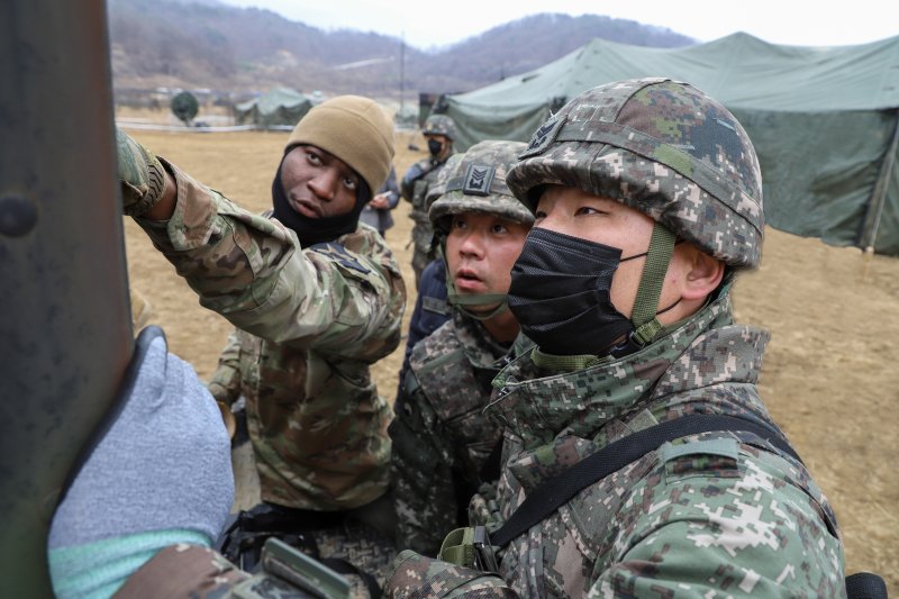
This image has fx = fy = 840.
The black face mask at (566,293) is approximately 16.9 centimetres in width.
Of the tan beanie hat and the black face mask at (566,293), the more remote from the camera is the tan beanie hat.
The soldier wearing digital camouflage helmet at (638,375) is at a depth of 94.2 centimetres.
